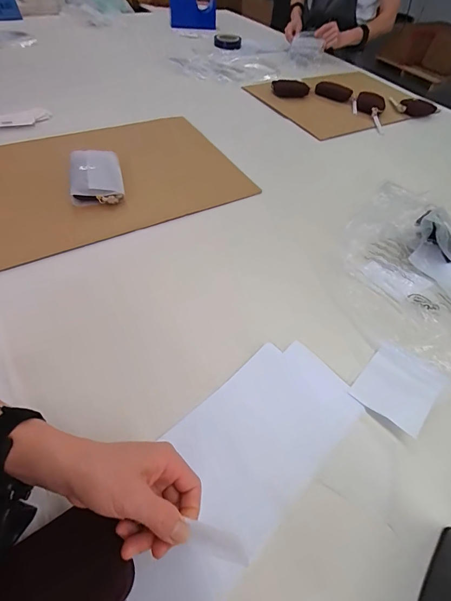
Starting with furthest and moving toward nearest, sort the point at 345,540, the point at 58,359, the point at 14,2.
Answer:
the point at 14,2 → the point at 58,359 → the point at 345,540

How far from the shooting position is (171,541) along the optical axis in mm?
235

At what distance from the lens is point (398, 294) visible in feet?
1.59

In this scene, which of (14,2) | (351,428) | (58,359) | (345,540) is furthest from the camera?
(14,2)

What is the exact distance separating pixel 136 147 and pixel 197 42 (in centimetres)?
80.8

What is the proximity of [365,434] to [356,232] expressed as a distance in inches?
13.80

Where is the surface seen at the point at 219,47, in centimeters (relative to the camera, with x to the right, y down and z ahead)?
(-2.3, -95.3, 113.6)

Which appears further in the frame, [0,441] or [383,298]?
[383,298]

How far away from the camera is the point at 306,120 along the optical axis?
90.6cm

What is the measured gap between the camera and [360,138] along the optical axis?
0.81m

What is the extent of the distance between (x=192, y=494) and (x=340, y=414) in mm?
209

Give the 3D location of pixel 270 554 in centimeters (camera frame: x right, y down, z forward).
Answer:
(4.5, 25.3, 30.0)

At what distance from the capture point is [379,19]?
113.4 cm

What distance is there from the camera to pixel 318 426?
14.40 inches

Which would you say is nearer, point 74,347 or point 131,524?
point 131,524

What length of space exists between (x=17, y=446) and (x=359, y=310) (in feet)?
1.49

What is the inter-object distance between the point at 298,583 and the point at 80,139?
0.87 m

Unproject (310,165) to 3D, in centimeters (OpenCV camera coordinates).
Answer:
(22.8, -36.5, 81.3)

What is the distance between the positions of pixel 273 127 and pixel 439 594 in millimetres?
941

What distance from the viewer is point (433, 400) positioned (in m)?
0.38

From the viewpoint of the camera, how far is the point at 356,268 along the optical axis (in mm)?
506

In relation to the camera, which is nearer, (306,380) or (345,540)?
(345,540)

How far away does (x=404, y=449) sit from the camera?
0.35m
